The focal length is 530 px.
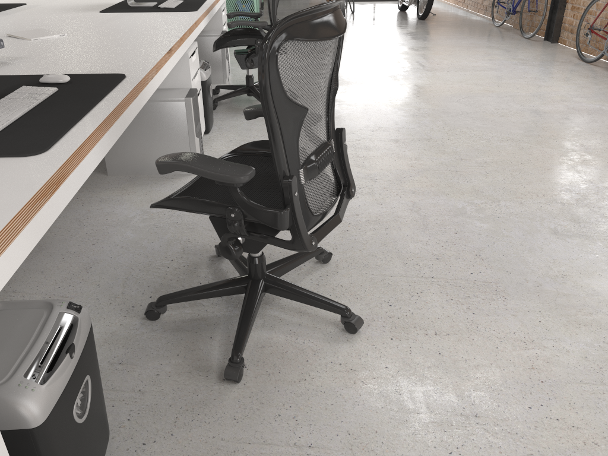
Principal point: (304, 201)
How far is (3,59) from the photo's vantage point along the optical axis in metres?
2.29

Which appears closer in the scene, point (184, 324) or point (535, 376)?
point (535, 376)

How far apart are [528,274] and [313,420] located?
1153 millimetres

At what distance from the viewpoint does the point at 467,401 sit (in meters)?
1.57

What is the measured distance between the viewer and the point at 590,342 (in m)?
1.80

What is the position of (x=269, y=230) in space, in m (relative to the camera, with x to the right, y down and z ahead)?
(-0.11, 0.09, 1.69)

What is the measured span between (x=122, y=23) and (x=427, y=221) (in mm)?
2204

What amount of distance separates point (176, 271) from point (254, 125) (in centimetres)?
190

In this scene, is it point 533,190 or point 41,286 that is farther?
point 533,190

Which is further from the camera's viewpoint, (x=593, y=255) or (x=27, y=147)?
(x=593, y=255)

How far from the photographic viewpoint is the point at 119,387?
5.33 feet

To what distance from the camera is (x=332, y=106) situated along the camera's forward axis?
1687 mm

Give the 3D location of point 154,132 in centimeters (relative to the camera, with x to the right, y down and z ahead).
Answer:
(-85, -39, 297)

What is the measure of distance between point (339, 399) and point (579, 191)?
200cm

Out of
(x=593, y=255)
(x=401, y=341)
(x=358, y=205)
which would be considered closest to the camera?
(x=401, y=341)

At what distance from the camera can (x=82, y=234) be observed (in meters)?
2.47

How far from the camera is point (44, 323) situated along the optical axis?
120cm

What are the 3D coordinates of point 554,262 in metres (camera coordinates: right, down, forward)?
(1.07, 0.26, 2.23)

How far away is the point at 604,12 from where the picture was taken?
5.81m

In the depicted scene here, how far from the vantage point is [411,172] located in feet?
10.2

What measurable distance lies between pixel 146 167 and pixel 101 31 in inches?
31.6

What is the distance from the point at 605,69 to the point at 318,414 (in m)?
5.36

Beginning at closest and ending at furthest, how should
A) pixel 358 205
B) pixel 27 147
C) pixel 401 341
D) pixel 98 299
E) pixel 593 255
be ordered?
pixel 27 147
pixel 401 341
pixel 98 299
pixel 593 255
pixel 358 205
